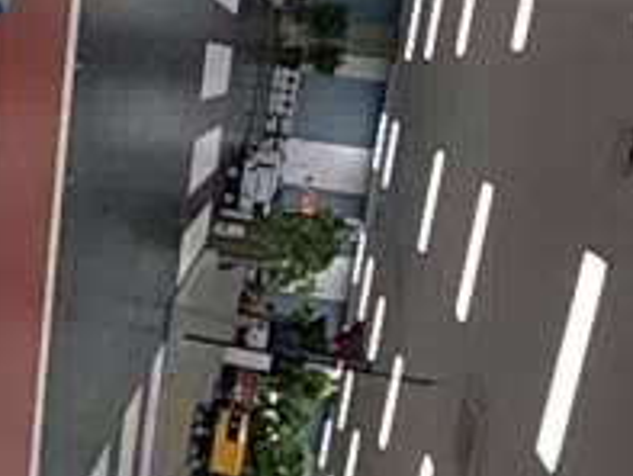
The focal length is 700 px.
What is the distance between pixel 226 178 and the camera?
922.9cm

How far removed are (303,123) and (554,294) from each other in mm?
7597

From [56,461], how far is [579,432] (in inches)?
109.32

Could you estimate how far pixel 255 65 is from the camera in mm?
10269

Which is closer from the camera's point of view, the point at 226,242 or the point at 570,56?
the point at 570,56

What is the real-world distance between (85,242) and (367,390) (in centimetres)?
740.0

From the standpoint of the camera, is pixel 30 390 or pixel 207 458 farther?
pixel 207 458

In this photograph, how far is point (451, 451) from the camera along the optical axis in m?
6.302

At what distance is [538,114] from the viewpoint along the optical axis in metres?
5.386

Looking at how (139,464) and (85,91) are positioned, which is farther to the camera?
(139,464)

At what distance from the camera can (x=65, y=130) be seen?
304.1cm

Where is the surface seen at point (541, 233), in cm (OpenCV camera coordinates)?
(146.7, -4.4, 498.9)

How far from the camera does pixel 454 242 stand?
24.120ft

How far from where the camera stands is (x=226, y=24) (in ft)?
23.426

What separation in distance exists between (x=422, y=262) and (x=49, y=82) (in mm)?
6542

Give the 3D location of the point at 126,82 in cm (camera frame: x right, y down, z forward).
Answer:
(-109.7, -90.3, 387.3)

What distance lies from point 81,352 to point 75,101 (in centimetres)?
153.3

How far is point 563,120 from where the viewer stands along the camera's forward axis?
15.879 ft

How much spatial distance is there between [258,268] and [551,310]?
4998 millimetres

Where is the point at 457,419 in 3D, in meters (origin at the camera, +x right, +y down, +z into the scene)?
(1.131, 1.499, 6.187)

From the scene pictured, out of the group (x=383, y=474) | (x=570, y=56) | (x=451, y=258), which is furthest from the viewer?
(x=383, y=474)

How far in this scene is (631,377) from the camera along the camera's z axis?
139.25 inches

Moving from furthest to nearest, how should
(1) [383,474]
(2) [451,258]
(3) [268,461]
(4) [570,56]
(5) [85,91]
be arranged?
(3) [268,461], (1) [383,474], (2) [451,258], (4) [570,56], (5) [85,91]
